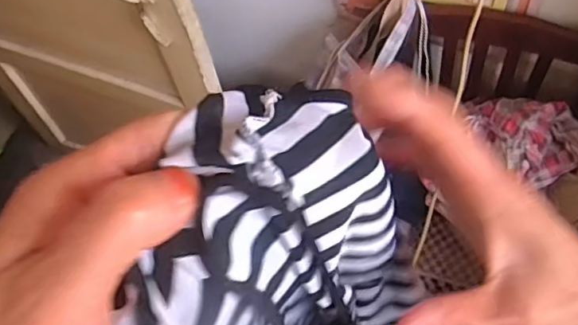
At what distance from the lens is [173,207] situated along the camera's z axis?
18.4 centimetres

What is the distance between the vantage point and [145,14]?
3.335ft

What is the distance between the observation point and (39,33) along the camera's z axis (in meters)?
1.309

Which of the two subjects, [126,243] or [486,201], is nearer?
[126,243]

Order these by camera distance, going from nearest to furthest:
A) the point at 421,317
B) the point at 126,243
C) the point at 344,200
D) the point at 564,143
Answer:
the point at 126,243 → the point at 344,200 → the point at 421,317 → the point at 564,143

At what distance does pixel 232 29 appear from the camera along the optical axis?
127.7cm

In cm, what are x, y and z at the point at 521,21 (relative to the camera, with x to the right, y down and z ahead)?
(39.2, -23.4, 91.3)

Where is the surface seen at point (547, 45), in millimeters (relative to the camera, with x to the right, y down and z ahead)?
(444, -198, 929)

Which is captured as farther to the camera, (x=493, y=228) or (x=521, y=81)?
(x=521, y=81)

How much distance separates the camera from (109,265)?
0.587 ft

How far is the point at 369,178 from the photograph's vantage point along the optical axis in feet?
0.750

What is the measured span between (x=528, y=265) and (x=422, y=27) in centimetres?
74.7

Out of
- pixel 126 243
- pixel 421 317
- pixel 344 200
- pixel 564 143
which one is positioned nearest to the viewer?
pixel 126 243

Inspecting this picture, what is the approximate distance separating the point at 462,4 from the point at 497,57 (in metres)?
0.134

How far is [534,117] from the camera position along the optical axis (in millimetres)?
945

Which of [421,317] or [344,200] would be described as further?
[421,317]

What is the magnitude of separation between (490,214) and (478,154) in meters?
0.029

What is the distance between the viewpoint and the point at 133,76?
125.6cm

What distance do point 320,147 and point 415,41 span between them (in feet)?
2.628

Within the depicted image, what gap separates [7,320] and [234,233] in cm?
6.8

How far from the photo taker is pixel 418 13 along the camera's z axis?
929 millimetres

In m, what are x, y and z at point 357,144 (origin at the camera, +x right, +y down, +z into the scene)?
(0.027, -0.007, 0.218)

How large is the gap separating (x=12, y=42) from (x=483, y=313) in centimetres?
136.5
